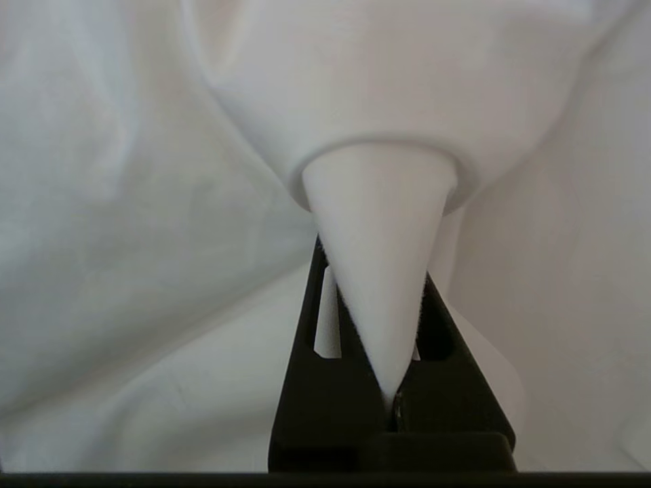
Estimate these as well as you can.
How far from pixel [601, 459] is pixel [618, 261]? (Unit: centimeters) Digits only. 8.8
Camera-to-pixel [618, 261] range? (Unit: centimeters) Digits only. 19.7
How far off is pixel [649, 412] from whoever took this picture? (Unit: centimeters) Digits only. 19.2
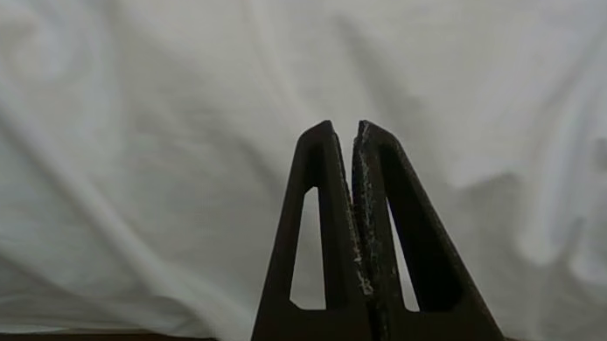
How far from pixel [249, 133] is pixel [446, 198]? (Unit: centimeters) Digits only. 10.2
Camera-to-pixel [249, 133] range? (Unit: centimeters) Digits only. 26.8
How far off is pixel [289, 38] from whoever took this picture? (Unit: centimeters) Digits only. 27.9
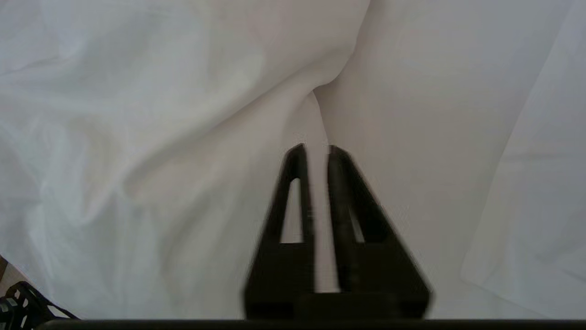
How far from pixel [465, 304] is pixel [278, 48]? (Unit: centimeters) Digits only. 19.4
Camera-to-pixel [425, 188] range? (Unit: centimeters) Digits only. 20.7
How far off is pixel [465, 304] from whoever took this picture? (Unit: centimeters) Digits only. 18.6
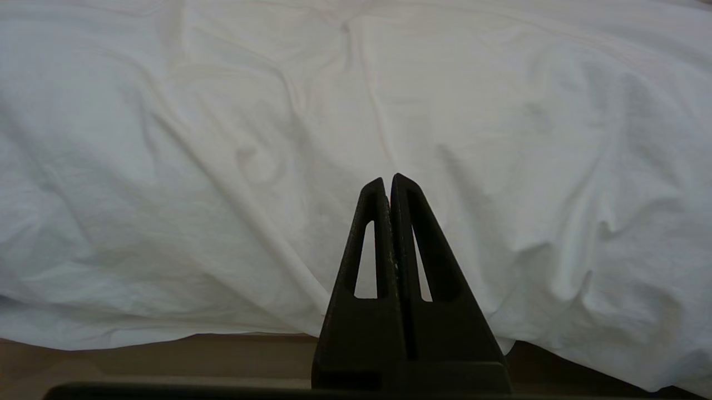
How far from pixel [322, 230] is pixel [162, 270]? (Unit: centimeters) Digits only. 15.9
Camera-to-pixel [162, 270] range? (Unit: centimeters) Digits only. 33.3
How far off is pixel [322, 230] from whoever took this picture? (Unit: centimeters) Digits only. 30.1
